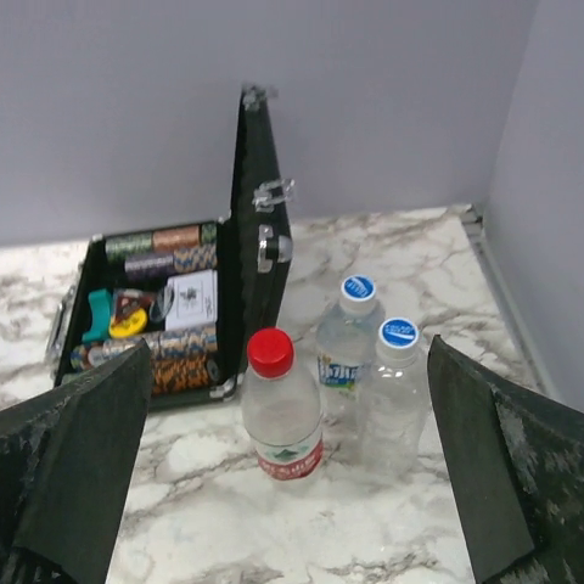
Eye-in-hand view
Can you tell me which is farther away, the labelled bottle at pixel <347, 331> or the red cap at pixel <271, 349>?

the labelled bottle

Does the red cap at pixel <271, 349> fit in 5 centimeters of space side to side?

yes

